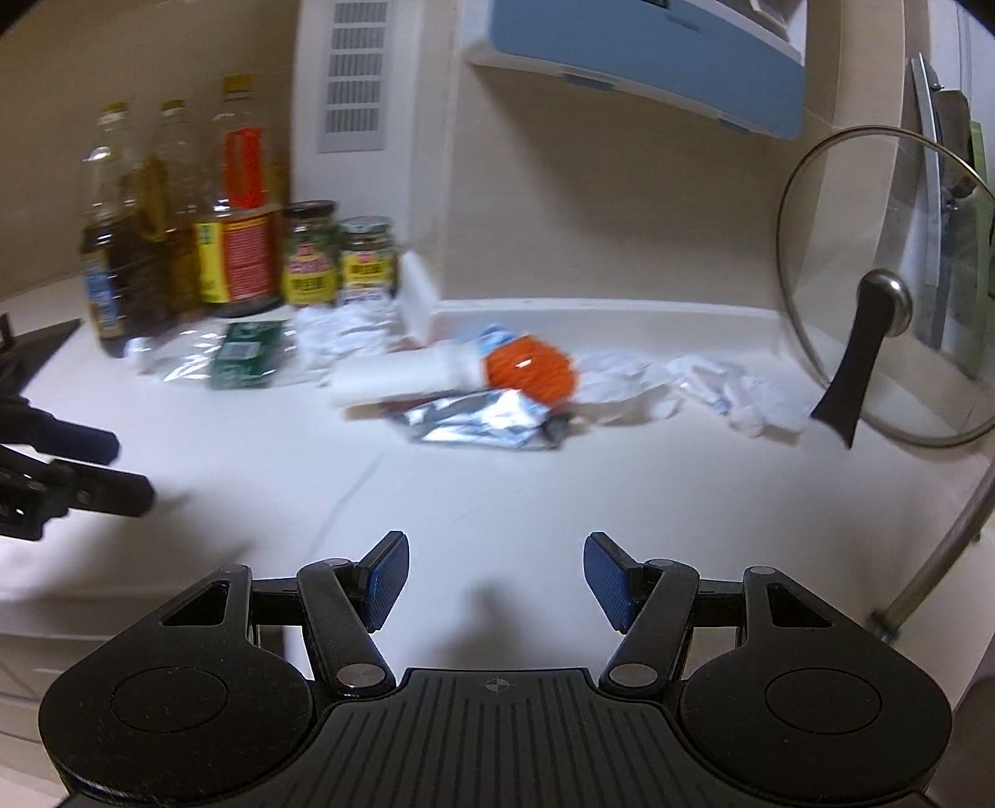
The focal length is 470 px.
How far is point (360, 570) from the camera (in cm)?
9.7
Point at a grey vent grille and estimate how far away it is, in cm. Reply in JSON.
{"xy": [357, 85], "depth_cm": 42.1}
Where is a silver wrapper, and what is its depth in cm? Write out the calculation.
Location: (505, 419)
Opposite edges: (404, 411), (566, 423)
Span in pixels = sqrt((566 - 404)^2 + (423 - 411)^2) = 162 px
Actual span: about 11.4 cm
Depth = focal length * actual span / span in pixels = 470 * 11.4 / 162 = 33.1 cm
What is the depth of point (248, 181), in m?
0.407
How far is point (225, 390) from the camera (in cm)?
35.4
